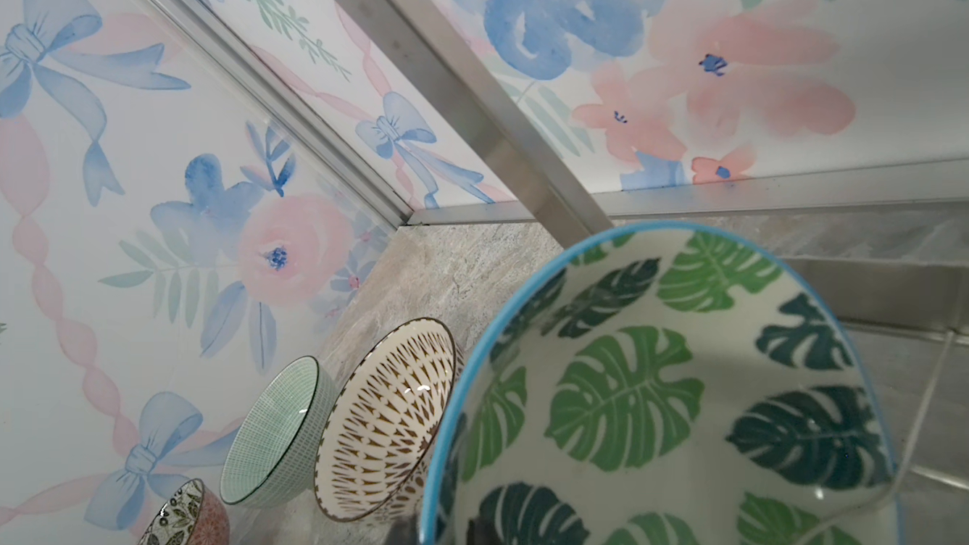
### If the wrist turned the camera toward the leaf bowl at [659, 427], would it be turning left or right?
right

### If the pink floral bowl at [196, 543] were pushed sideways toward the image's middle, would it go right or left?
right

